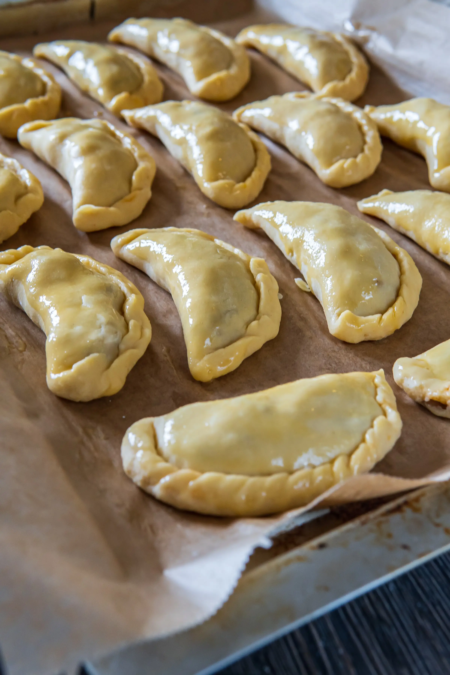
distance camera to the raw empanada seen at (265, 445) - 37cm.
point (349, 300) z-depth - 46cm.
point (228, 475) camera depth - 37cm.
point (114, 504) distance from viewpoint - 37cm.
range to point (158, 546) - 36cm.
